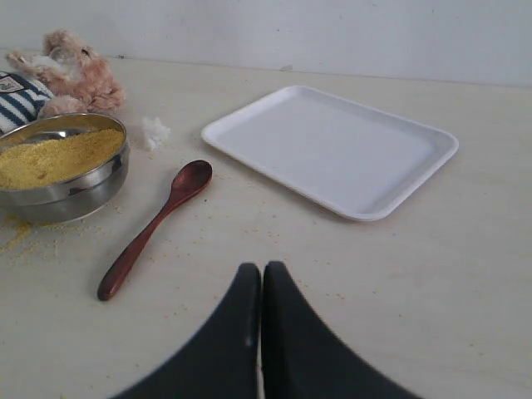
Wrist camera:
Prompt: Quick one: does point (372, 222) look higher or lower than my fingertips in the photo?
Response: Higher.

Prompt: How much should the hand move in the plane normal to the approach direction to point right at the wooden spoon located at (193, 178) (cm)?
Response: Left 7.3 cm, down 7.9 cm.

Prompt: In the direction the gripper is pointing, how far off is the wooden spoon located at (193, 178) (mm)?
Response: Approximately 315 mm.

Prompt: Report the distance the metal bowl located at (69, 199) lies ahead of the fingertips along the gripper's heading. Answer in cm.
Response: Approximately 23.6 cm.

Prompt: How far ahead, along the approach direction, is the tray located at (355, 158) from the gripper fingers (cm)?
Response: Approximately 34.1 cm.

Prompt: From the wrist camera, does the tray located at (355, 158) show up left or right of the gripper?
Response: Right.

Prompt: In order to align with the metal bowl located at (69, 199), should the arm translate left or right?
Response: Left.

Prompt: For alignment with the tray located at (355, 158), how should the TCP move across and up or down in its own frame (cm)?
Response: Right 10.8 cm, down 6.5 cm.

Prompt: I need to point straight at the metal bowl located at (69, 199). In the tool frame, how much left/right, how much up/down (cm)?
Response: Left 16.8 cm, down 7.0 cm.

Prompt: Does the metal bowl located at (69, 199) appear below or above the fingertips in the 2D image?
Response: Above.

